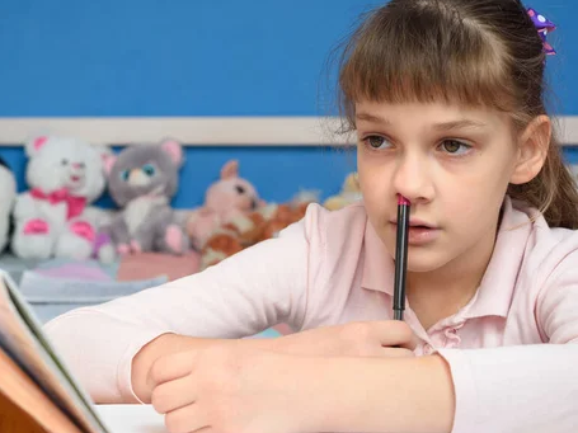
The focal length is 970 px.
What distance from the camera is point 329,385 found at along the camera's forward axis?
0.68 m

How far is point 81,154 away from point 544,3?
1321 mm

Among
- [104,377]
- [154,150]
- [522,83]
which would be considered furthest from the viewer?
[154,150]

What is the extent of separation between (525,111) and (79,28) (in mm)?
1921

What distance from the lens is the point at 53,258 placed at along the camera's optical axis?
2567 millimetres

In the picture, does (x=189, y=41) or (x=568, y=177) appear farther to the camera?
(x=189, y=41)

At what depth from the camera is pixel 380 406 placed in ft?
2.23

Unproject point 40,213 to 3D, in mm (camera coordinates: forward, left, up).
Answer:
(2570, 663, 7)

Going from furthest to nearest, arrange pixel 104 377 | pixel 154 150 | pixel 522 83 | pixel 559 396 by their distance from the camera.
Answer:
pixel 154 150 > pixel 522 83 > pixel 104 377 > pixel 559 396

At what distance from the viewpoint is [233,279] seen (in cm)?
106

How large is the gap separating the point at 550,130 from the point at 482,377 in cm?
45

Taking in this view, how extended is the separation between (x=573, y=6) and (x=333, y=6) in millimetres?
660

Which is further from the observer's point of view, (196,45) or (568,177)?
(196,45)

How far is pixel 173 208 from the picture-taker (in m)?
2.74

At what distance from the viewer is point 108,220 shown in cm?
262

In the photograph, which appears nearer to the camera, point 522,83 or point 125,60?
point 522,83

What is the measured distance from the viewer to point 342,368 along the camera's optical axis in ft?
2.29

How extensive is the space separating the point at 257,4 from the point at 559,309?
192 centimetres

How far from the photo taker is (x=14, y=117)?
8.89 feet

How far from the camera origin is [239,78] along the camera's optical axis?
2711mm

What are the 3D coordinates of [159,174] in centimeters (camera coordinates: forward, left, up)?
(259, 35, 11)

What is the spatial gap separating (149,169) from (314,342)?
1.87 metres

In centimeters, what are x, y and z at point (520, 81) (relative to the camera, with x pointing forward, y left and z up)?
(101, -24, 14)
